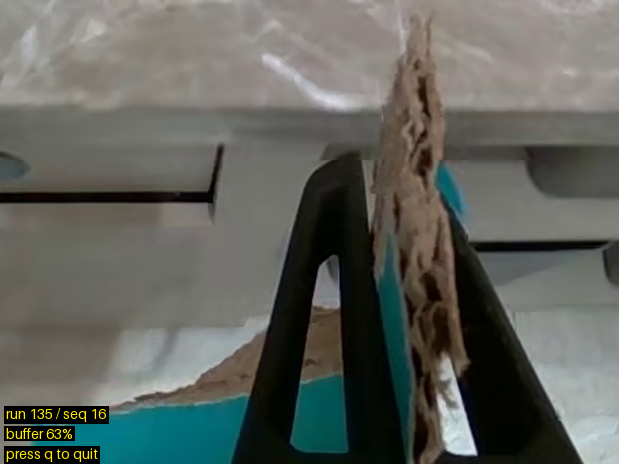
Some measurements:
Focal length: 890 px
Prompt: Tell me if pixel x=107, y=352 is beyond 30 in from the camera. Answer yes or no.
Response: Yes.

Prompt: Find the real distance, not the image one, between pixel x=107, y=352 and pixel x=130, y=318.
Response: The estimated distance from pixel x=130, y=318 to pixel x=107, y=352 is 6.2 in.

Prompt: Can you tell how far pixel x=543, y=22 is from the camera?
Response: The camera sees pixel x=543, y=22 at a depth of 13.1 in.

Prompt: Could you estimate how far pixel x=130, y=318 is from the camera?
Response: The range from the camera to pixel x=130, y=318 is 39.3 in.

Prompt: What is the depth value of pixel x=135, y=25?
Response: The estimated depth of pixel x=135, y=25 from the camera is 12.1 in.

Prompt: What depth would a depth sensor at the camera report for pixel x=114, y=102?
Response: Pixel x=114, y=102 sits 11.8 in from the camera.

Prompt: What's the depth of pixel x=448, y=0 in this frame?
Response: The picture puts pixel x=448, y=0 at a depth of 12.9 in.

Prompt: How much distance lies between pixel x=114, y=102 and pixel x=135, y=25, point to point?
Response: The real-world distance between pixel x=114, y=102 and pixel x=135, y=25 is approximately 1.2 in.

